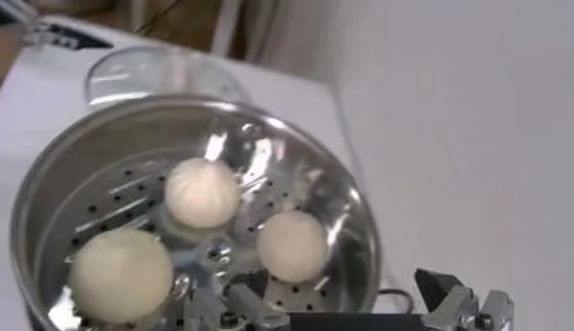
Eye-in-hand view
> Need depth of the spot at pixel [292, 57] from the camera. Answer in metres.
It's roughly 1.363 meters from the lens.
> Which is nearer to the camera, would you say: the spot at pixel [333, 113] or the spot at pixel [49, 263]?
The spot at pixel [49, 263] sits closer.
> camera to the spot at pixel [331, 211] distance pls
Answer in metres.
Its depth is about 0.402 meters.
